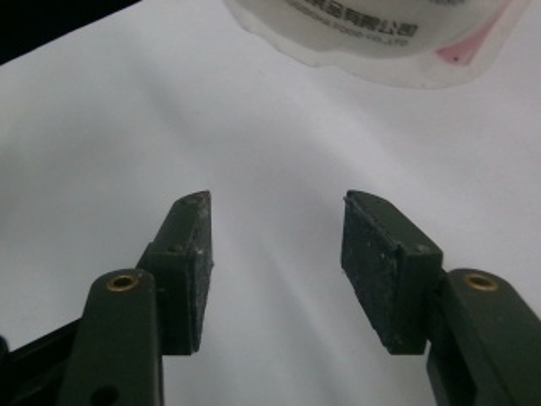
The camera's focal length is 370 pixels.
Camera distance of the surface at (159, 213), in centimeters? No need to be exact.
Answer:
~21 centimeters.
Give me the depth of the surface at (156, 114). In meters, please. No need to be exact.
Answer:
~0.25 meters.
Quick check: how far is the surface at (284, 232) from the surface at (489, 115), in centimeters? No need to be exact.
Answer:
~13 centimeters.
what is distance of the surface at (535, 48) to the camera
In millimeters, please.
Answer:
~230 millimeters.
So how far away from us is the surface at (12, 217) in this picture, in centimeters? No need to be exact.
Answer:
~23 centimeters.
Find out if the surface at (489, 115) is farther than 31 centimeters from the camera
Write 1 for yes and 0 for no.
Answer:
0
